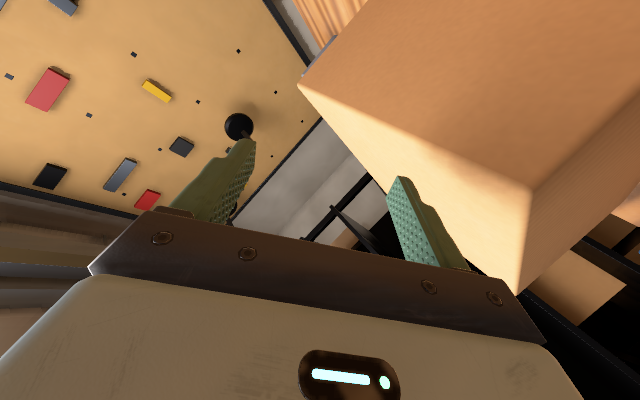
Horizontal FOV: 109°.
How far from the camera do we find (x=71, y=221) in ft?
5.63

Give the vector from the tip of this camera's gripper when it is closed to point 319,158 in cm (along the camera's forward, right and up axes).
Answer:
(263.2, -1.0, 48.1)

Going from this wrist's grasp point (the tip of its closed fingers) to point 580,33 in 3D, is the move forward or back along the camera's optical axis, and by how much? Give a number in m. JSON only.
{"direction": "back", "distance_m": 0.019}

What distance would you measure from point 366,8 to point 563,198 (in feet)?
1.00

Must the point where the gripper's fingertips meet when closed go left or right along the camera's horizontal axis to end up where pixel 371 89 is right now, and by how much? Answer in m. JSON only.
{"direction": "right", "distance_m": 0.046}

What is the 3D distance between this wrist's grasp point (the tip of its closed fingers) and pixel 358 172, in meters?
2.82

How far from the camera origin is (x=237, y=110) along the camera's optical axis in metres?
1.83

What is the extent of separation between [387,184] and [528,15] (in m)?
0.29

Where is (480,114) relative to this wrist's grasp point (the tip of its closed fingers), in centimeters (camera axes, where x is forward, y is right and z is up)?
(-0.5, 9.8, 3.6)

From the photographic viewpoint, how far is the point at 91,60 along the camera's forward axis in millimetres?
1241

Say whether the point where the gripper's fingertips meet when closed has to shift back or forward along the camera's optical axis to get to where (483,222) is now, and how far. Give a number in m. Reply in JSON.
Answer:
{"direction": "forward", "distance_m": 0.044}

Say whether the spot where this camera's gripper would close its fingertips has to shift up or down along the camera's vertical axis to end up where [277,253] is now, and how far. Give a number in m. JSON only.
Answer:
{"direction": "down", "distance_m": 0.033}

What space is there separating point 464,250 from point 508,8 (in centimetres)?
32.1

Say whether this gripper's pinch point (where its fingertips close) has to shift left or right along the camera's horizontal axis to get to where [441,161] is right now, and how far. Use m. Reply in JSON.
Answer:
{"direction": "right", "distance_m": 0.080}

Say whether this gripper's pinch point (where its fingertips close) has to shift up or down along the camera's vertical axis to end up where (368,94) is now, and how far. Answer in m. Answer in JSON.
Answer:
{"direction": "up", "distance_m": 0.082}

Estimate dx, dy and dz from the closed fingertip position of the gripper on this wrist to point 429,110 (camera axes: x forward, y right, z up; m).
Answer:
(0.019, 0.077, 0.048)

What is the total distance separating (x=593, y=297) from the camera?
1065 millimetres

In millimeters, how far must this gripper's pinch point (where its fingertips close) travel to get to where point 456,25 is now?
173

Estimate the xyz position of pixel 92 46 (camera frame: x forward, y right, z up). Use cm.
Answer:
(121.3, -119.5, 80.6)

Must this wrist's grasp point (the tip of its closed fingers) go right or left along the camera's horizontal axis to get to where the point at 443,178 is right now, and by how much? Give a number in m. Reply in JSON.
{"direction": "right", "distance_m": 0.094}
